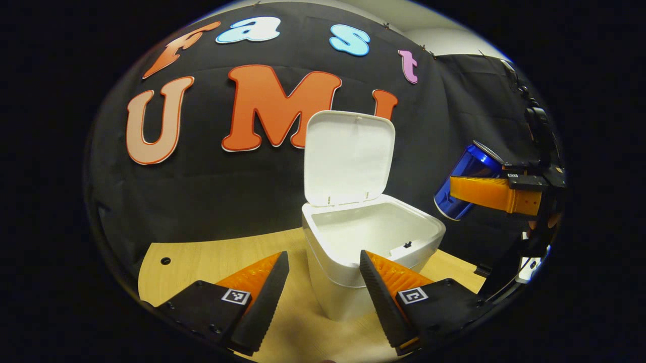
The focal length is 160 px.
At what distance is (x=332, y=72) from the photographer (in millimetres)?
433

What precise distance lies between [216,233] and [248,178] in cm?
28.5

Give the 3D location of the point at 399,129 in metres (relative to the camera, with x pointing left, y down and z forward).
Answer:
(-0.369, -0.307, 0.672)

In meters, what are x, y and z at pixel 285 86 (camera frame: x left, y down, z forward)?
(0.111, -0.337, 0.391)

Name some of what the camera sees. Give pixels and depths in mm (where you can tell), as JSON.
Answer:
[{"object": "blue pop can", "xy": [472, 163]}, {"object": "wooden table", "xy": [202, 257], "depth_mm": 409}, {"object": "white bin", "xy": [338, 297], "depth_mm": 182}]

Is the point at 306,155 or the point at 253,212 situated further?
the point at 253,212

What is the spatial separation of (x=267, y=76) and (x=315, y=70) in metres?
0.16

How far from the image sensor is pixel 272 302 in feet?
0.25

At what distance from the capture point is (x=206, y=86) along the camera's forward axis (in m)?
0.28

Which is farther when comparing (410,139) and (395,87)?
(410,139)

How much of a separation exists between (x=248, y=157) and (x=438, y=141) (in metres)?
1.05

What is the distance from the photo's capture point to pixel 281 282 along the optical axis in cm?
10.9

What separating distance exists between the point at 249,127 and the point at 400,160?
69.0 centimetres

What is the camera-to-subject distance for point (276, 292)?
0.09 m

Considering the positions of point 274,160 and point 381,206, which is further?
point 274,160

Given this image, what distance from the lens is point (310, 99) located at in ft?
1.46

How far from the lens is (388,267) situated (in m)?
0.11

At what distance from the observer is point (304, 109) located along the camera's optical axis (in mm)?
452
